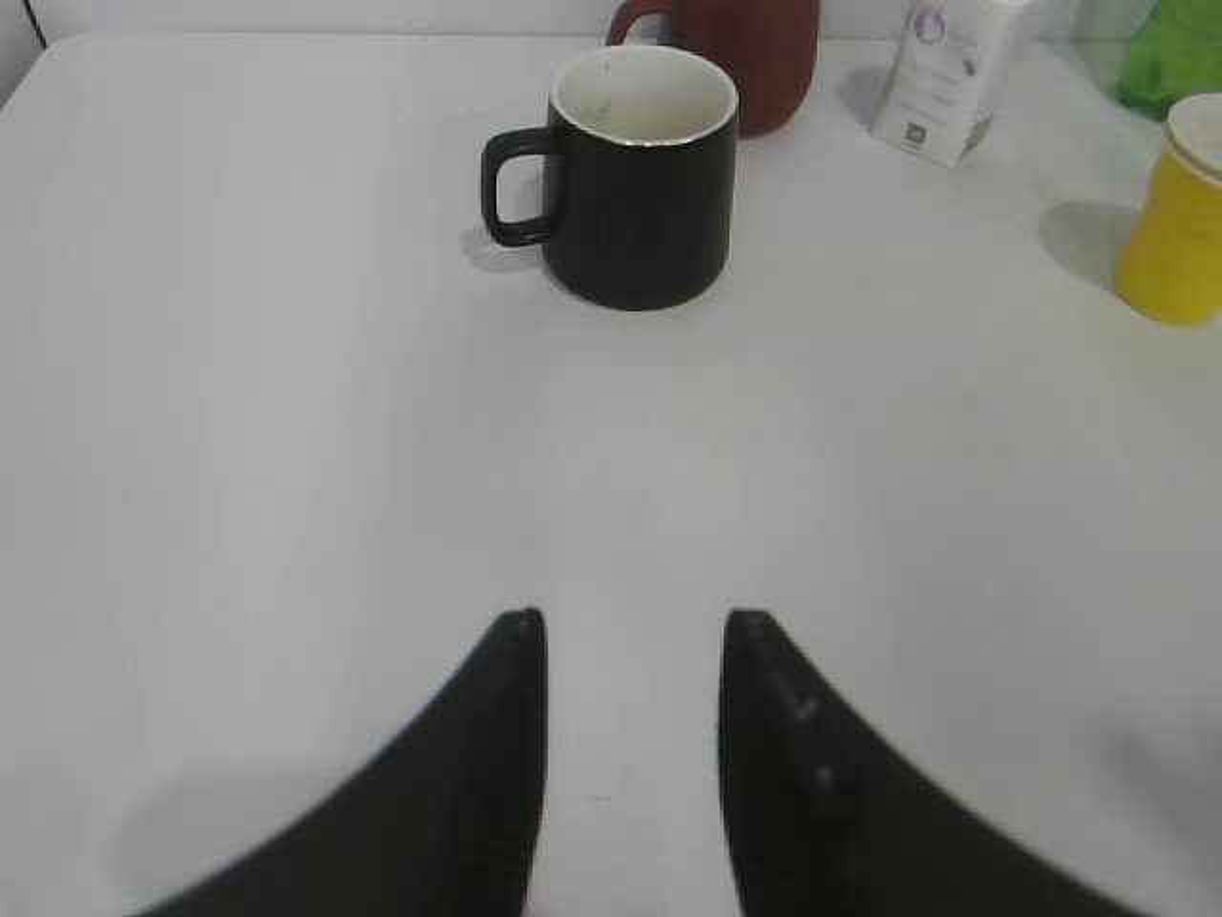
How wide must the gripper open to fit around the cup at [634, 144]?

10.8 centimeters

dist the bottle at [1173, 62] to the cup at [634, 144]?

37.0 centimeters

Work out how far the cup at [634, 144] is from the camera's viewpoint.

37.5 centimeters

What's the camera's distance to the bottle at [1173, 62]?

54.5 centimeters

